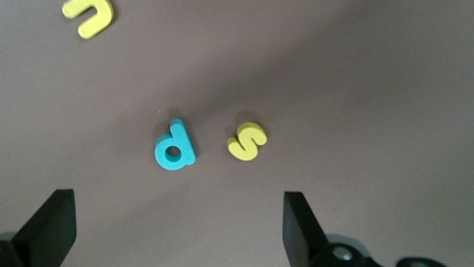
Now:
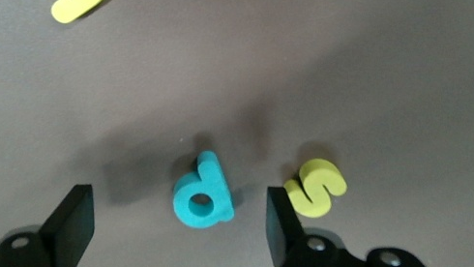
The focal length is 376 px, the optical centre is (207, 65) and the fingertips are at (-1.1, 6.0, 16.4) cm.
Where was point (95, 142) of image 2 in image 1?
[101, 115]
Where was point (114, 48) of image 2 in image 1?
[116, 53]
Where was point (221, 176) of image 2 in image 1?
[185, 134]
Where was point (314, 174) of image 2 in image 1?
[245, 131]
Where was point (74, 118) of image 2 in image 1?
[89, 98]
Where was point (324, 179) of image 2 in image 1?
[252, 134]
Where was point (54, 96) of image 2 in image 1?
[76, 84]
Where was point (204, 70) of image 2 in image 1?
[173, 66]
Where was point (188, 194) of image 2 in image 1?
[164, 146]
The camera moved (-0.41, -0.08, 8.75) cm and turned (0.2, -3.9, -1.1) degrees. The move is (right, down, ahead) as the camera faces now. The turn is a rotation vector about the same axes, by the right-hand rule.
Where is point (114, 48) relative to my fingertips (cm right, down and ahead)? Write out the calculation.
Match in image 1: (116, 53)
Lens distortion: small
With the camera's turn undone = (116, 53) rotated by (-0.2, 3.9, 1.1) degrees = (143, 53)
Disparity in x = 143 − 114 = 29 px
Pixels from centre = 143 − 207 = -64 px
Depth = (focal length × move right − pixels from centre × move ahead) / disparity = (376 × (-0.41) − (-64) × 8.75) / 29 = (-154.16 − (-560)) / 29 = 405.84 / 29 = 14.0 cm
Right of the camera = (x − centre x) × depth / focal length = (114 − 207) × 14.0 / 376 = -3.5 cm
Down from the camera = (y − centre y) × depth / focal length = (48 − 65) × 14.0 / 376 = -0.6 cm
From the fingertips = (right, down, depth) − fingertips = (-3.5, -0.6, 14.0) − (-1.1, 6.0, 16.4) = (-2.4, -6.6, -2.4) cm
Between the fingers? no
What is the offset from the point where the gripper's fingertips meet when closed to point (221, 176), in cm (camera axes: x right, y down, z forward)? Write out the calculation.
Match in image 1: (185, 134)
Lens distortion: small
With the camera's turn undone = (185, 134) rotated by (-0.2, 3.9, 1.1) degrees = (209, 135)
Disparity in y = 135 − 176 = -41 px
Pixels from centre = 135 − 65 = 70 px
Depth = (focal length × move down − pixels from centre × move ahead) / disparity = (376 × (-0.08) − 70 × 8.75) / (-41) = (-30.08 − 612.5) / (-41) = -642.58 / (-41) = 15.7 cm
Right of the camera = (x − centre x) × depth / focal length = (221 − 207) × 15.7 / 376 = 0.6 cm
Down from the camera = (y − centre y) × depth / focal length = (176 − 65) × 15.7 / 376 = 4.6 cm
From the fingertips = (right, down, depth) − fingertips = (0.6, 4.6, 15.7) − (-1.1, 6.0, 16.4) = (1.7, -1.4, -0.7) cm
Between the fingers? maybe
